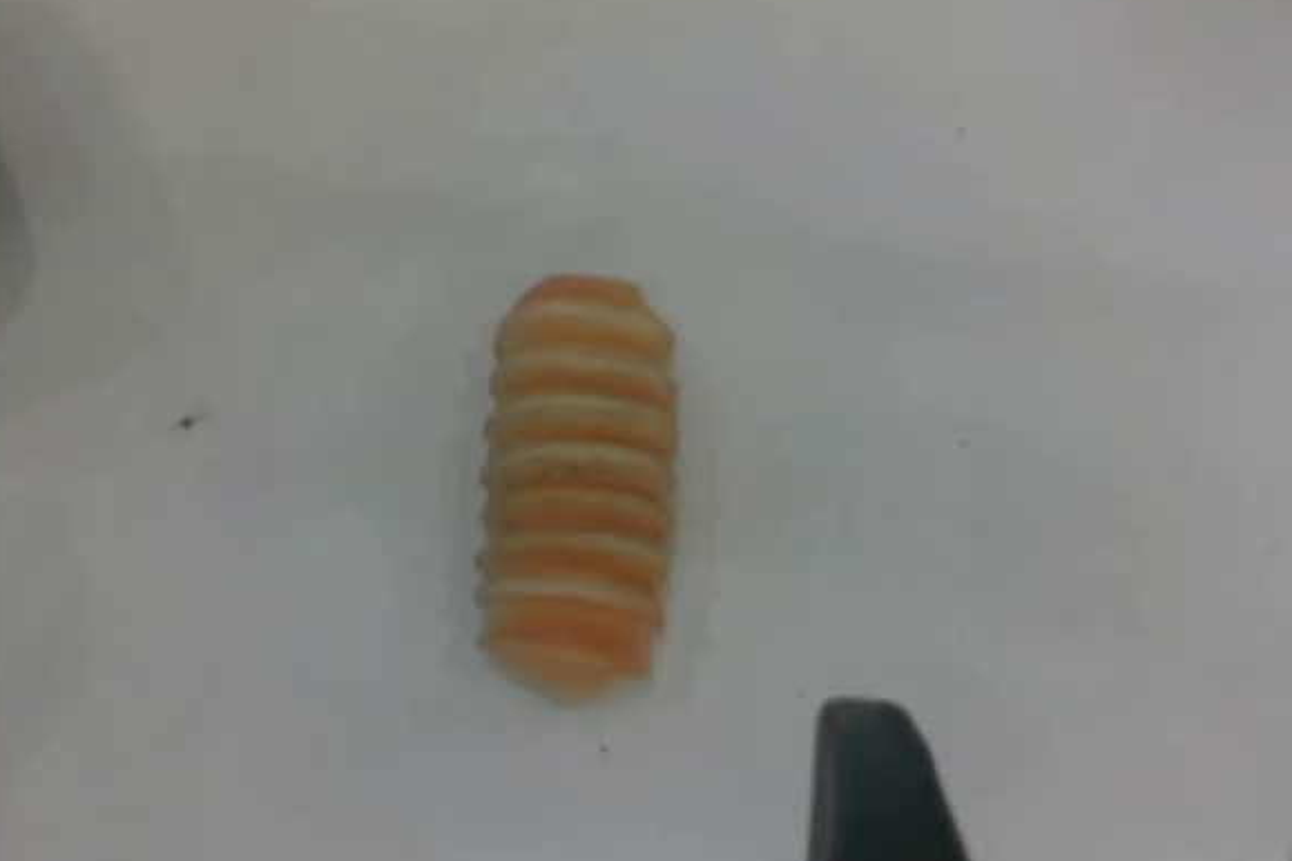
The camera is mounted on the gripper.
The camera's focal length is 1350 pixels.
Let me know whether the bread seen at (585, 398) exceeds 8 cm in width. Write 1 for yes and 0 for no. 0
